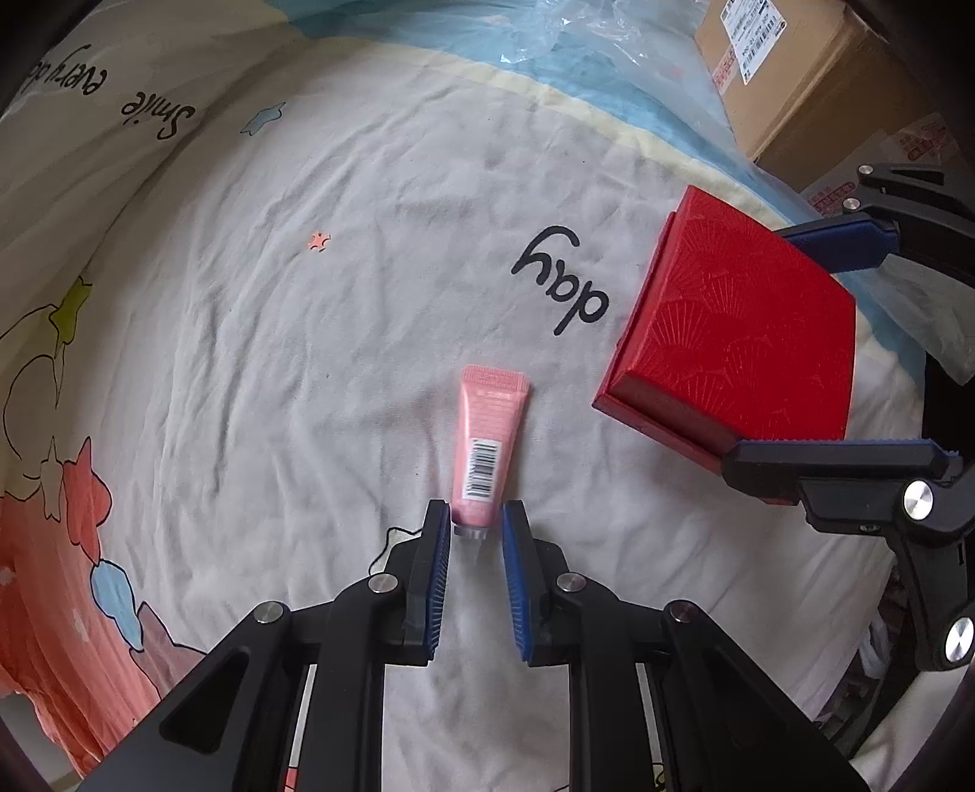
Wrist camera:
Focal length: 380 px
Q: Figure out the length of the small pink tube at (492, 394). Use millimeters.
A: 68 mm
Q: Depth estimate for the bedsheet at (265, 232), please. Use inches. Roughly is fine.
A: 7 in
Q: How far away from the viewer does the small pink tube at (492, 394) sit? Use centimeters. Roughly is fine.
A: 15 cm
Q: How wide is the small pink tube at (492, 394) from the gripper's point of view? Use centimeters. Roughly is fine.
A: 2 cm
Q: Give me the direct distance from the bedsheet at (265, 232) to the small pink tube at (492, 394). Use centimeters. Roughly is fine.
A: 16 cm
